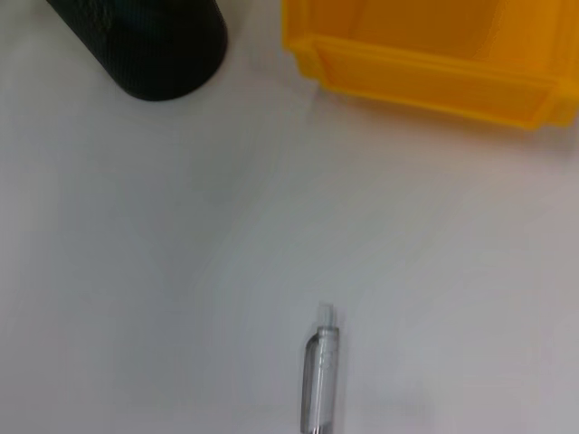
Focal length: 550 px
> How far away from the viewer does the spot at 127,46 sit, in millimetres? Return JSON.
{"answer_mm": 285}
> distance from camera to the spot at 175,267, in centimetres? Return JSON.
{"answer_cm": 30}
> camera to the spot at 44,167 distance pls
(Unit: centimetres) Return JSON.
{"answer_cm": 34}
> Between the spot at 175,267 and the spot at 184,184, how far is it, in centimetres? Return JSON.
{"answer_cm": 5}
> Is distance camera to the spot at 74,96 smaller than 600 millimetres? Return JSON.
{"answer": true}
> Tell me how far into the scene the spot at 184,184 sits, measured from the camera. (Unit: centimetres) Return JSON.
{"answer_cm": 32}
